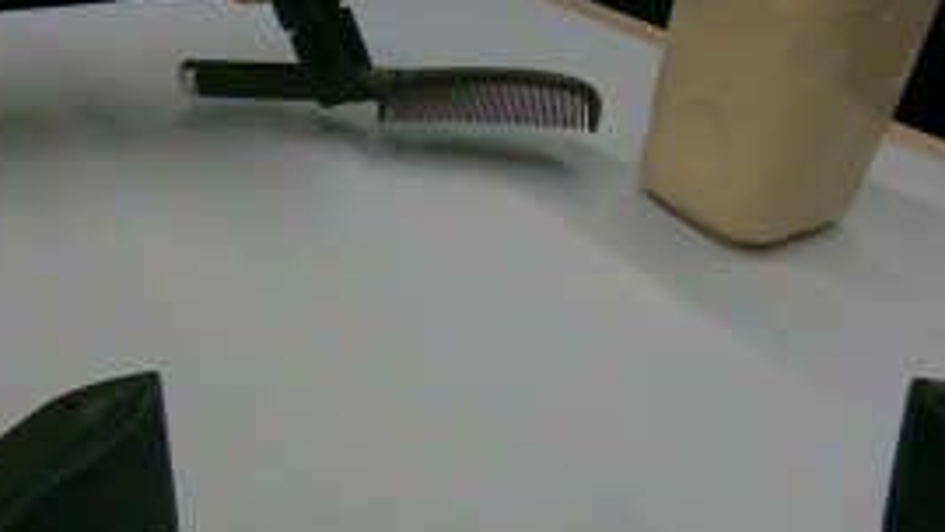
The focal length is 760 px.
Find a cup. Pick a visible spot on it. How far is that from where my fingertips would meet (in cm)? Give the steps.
Where the fingertips would meet: at (523, 414), depth ≈ 11.2 cm
Cup: at (803, 15), depth ≈ 27.0 cm
Forward = object depth − fingertip depth = 27.0 − 11.2 = 15.8 cm
Right of the fingertips ≈ 11.3 cm
Down from the fingertips ≈ -13.1 cm
Straight-line distance = √(forward² + right² + down²) = √(15.8² + 11.3² + (-13.1)²) = 23.4 cm
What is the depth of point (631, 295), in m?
0.301
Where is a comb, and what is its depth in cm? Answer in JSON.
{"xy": [425, 96], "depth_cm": 37.0}
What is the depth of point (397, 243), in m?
0.322
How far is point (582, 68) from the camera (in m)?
0.513
